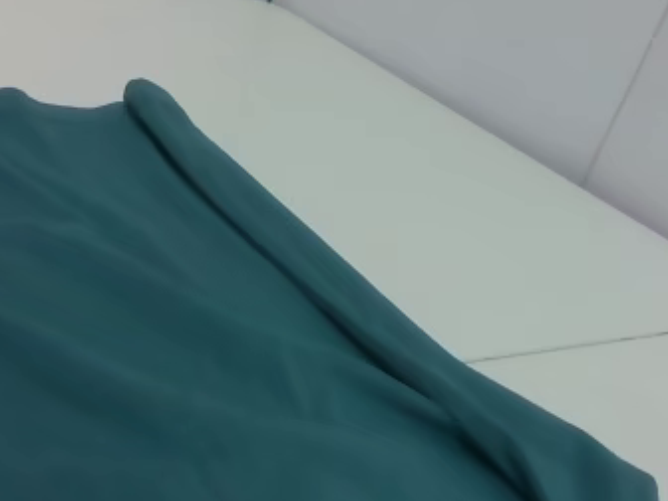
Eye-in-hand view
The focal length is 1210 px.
For this image, determine the depth of the spot at pixel (470, 207). Tell me briefly. -> Approximately 0.825 metres.
Please tell me the depth of the spot at pixel (490, 142) as seen from the camera. Tell me briefly. -> Looks like 1.000 metres.
Hey, which is nearer the camera, the spot at pixel (213, 404) or the spot at pixel (303, 169)? Answer in a sentence. -> I'd say the spot at pixel (213, 404).
